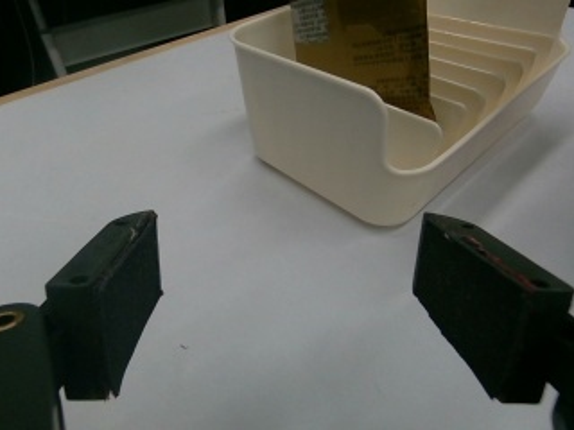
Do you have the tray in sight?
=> yes
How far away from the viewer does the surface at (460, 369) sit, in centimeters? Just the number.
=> 18
